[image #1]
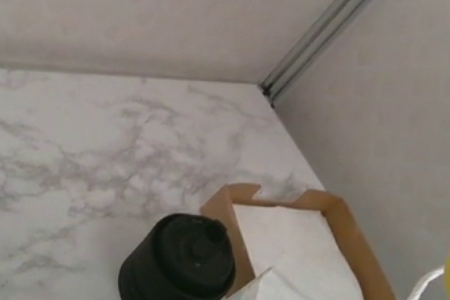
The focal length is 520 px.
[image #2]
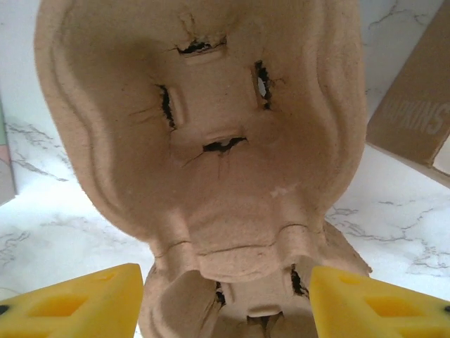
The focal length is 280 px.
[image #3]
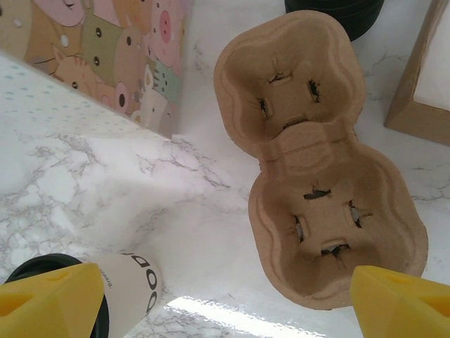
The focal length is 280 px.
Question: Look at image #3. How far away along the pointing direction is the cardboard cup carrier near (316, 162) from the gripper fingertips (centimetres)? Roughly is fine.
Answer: 11

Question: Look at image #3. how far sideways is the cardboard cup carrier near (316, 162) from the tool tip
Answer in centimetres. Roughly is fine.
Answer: right by 6

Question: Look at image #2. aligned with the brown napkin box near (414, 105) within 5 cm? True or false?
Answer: False.

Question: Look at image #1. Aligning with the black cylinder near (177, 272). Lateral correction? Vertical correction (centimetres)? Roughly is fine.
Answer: left by 1 and down by 29

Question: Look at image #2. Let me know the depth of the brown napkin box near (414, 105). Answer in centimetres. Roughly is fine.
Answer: 12

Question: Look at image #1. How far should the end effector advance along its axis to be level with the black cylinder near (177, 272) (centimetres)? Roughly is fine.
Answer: 24

